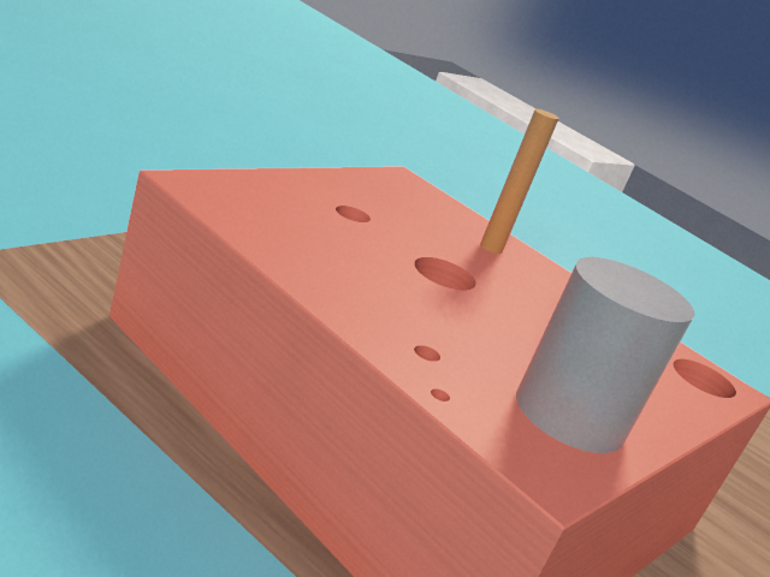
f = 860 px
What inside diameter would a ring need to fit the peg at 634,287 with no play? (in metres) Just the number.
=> 0.028
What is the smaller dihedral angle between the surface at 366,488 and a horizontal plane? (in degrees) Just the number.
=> 90
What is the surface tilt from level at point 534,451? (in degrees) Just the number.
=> 0
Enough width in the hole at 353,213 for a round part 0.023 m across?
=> Nope
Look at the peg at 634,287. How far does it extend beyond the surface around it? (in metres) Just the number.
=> 0.036
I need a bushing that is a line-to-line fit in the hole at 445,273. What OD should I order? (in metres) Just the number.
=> 0.020
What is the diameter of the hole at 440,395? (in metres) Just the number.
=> 0.005
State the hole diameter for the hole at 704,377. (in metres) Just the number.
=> 0.020
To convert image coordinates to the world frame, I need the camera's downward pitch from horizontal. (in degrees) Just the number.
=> 25
